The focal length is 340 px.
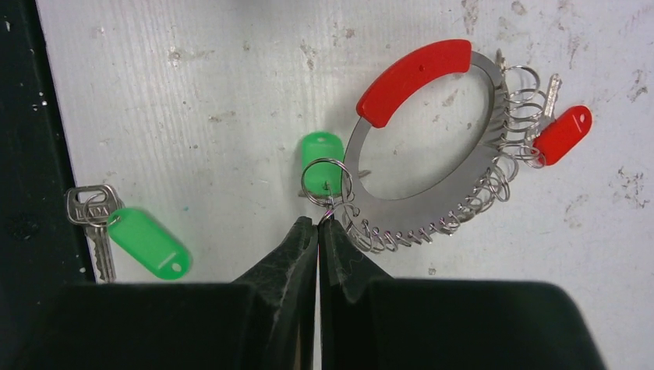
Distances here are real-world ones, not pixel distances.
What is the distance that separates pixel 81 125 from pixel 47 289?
0.292 ft

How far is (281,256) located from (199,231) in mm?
106

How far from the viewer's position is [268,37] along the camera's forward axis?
178 millimetres

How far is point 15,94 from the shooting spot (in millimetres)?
160

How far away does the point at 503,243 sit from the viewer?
0.736 ft

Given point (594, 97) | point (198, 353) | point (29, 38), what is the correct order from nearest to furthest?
point (198, 353) → point (29, 38) → point (594, 97)

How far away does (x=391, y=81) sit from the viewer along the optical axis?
0.509ft

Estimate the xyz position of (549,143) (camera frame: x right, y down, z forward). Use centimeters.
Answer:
(14.2, -2.6, 21.5)

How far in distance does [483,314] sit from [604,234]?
277 millimetres

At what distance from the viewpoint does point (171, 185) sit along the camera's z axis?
180 mm

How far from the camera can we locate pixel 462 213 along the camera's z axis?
0.206 m

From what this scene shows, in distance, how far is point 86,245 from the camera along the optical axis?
177mm

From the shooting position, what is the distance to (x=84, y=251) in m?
0.177

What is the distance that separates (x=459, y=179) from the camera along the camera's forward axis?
20.6 centimetres

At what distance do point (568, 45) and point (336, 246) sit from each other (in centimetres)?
21.3

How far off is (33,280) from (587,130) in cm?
33.8

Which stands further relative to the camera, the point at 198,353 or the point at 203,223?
the point at 203,223

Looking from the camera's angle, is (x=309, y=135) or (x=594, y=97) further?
(x=594, y=97)

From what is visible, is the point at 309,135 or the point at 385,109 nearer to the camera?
the point at 385,109

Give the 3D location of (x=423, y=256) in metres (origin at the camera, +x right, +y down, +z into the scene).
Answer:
(0.061, 0.045, 0.214)

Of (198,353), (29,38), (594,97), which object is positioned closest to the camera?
(198,353)

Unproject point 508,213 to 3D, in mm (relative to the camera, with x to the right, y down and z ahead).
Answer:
(119, 19, 222)

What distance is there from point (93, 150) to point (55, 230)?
0.153 ft
